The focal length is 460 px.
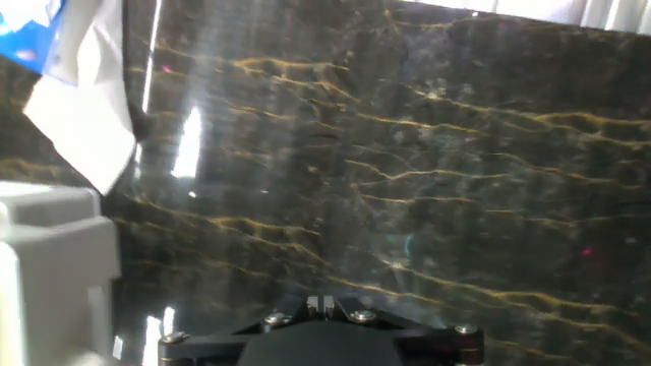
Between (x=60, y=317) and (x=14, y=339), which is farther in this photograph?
(x=60, y=317)

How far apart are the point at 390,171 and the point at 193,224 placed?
0.634ft

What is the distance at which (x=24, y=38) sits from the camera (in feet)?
1.350

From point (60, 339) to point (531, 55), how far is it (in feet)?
1.267

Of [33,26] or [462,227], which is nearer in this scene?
[462,227]

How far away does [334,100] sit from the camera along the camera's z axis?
39.7 centimetres

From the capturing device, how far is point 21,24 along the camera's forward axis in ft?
1.345

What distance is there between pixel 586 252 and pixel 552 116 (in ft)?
0.358

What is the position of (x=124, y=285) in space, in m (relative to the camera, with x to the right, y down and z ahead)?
(-0.204, 0.107, 0.461)

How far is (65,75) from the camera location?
43.4 centimetres

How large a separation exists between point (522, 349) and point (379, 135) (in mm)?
210

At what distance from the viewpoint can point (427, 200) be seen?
38.5cm

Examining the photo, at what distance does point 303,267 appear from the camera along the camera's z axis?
1.361 feet

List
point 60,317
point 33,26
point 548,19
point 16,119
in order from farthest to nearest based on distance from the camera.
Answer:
1. point 16,119
2. point 33,26
3. point 548,19
4. point 60,317

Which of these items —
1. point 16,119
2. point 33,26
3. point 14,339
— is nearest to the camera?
point 14,339

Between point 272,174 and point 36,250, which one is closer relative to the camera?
point 36,250

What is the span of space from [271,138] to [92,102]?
6.42 inches

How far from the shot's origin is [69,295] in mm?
298

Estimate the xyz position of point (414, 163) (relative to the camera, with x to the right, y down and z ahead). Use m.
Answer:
(0.072, -0.013, 0.385)

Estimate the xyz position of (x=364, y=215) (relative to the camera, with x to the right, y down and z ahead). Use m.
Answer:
(0.031, 0.032, 0.398)

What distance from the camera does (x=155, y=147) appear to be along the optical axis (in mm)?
441

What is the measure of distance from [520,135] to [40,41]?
16.53 inches

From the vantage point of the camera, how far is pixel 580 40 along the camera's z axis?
1.147 feet
